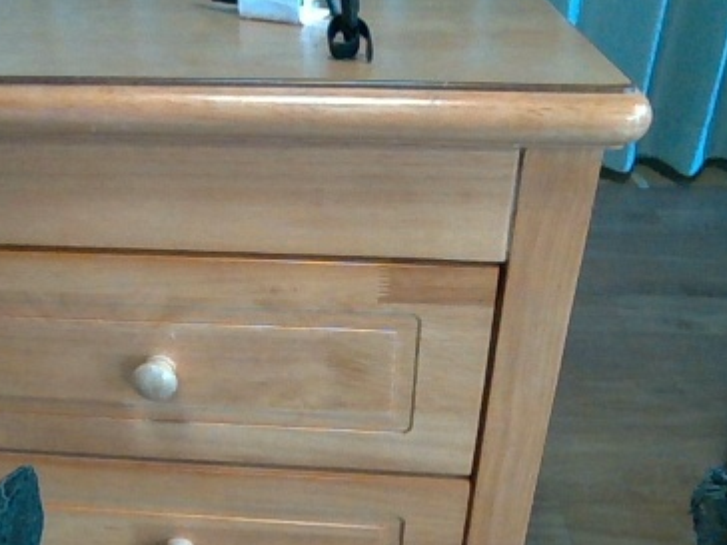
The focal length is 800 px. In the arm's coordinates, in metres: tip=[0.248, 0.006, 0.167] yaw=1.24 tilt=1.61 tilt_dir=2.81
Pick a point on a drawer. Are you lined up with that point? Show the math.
Drawer: pixel (308, 370)
Where the gripper would land if lowered straight down: below the picture
Gap right in the picture ≈ -0.002 m
Gap up in the picture ≈ 0.307 m
Picture right, in the arm's axes = (cos(yaw), sin(yaw)) = (cos(1.24), sin(1.24)) = (0.325, 0.946)
Picture up, in the arm's axes = (-sin(yaw), cos(yaw)) = (-0.946, 0.325)
Move = gap right * picture right + gap up * picture up = -0.002 * (0.325, 0.946) + 0.307 * (-0.946, 0.325) = (-0.291, 0.098) m
New position = tip + move = (0.248, 0.006) + (-0.291, 0.098) = (-0.043, 0.104) m
Length of the move = sqrt((-0.291)^2 + 0.098^2) = 0.307 m
Lined up (within 0.02 m)? 0.307 >= 0.02, so no
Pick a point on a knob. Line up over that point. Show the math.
Knob: pixel (158, 378)
Where the gripper would land if lowered straight down: below the picture
Gap right in the picture ≈ -0.086 m
Gap up in the picture ≈ 0.296 m
Picture right, in the arm's axes = (cos(yaw), sin(yaw)) = (cos(1.24), sin(1.24)) = (0.325, 0.946)
Picture up, in the arm's axes = (-sin(yaw), cos(yaw)) = (-0.946, 0.325)
Move = gap right * picture right + gap up * picture up = -0.086 * (0.325, 0.946) + 0.296 * (-0.946, 0.325) = (-0.308, 0.015) m
New position = tip + move = (0.248, 0.006) + (-0.308, 0.015) = (-0.060, 0.021) m
Length of the move = sqrt((-0.308)^2 + 0.015^2) = 0.308 m
Already lined up (within 0.02 m)? 0.308 >= 0.02, so no
